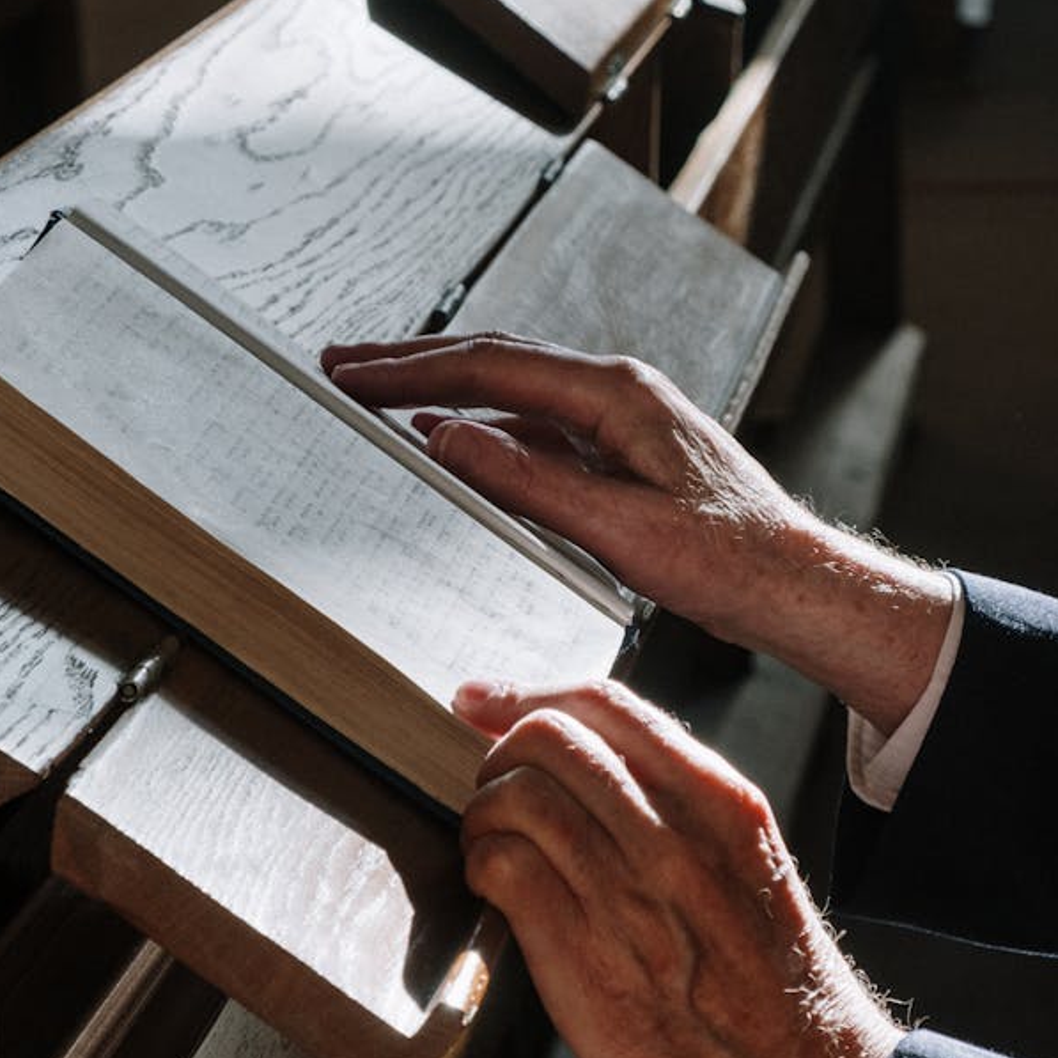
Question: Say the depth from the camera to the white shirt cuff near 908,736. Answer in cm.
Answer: The depth is 123.2 cm.

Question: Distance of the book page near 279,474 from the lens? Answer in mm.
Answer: Its depth is about 895 mm.

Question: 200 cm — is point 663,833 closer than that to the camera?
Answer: yes

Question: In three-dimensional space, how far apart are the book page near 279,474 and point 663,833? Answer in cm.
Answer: roughly 13.0 cm

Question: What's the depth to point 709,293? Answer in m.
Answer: 1.236 m.

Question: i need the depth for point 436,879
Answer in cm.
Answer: Maybe 85.7 cm.

